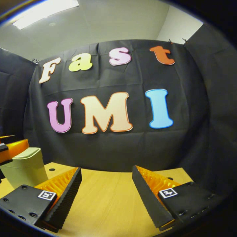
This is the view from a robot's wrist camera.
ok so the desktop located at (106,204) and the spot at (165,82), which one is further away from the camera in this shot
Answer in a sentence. My answer is the spot at (165,82).
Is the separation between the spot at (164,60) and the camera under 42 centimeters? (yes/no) no
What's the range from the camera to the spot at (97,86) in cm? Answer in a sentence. I'd say 75.7 centimeters.
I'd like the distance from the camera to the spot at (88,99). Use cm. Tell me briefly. Approximately 75.1 centimeters.
